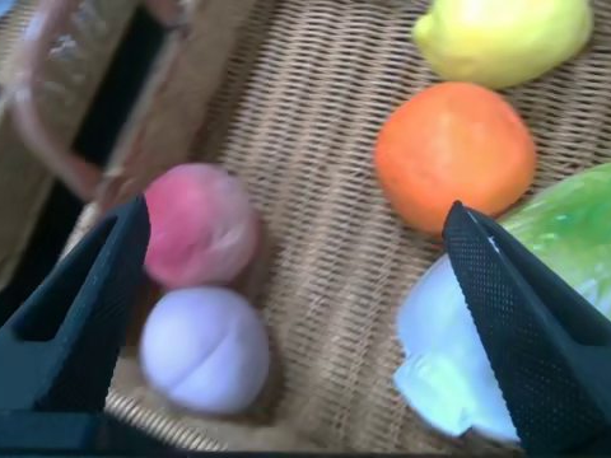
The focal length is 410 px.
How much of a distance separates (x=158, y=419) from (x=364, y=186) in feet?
0.58

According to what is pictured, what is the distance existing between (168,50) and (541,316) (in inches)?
8.62

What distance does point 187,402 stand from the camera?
188 mm

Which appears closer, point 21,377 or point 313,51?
point 21,377

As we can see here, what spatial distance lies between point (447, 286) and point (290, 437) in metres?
0.12

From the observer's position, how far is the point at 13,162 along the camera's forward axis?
243 millimetres

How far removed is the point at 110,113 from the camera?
296 mm

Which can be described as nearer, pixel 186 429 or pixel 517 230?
pixel 186 429

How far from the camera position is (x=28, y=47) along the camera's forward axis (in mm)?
164

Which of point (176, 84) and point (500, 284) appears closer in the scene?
point (500, 284)

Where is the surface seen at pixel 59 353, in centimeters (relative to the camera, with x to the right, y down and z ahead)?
(-4.5, 2.3, 7.1)

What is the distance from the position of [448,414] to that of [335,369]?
0.07 metres

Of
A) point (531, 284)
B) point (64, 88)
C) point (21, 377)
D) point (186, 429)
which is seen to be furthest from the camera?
point (64, 88)

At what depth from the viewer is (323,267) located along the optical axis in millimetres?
256

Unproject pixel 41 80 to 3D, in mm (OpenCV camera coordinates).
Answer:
(-116, -65, 171)

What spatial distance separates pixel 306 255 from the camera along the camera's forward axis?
258 mm

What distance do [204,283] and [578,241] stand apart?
17.0 centimetres

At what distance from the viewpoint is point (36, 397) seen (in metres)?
0.06

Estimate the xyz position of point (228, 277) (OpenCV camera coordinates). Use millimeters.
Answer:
(-41, 26, 217)

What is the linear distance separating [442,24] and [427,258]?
0.13 metres

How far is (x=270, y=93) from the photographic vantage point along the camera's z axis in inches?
11.30

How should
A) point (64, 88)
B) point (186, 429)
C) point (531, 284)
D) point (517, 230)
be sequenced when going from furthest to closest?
point (64, 88), point (517, 230), point (186, 429), point (531, 284)

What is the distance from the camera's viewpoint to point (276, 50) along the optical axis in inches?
11.56
